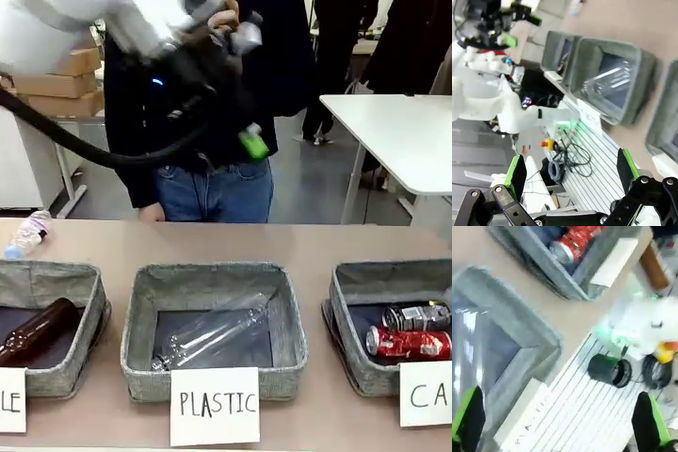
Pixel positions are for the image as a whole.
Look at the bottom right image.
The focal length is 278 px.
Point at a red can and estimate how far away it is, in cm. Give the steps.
Position in the image: (580, 227)
Opposite edges: (568, 226), (588, 243)
Apparent span = √((588 - 568)² + (243 - 226)²) = 26 px
Real span ≈ 5.0 cm
Depth = focal length × real span / apparent span = 278 × 5.0 / 26 = 53.5 cm
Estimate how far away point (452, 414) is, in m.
0.450
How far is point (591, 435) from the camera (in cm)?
81.8
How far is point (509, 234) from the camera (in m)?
0.473
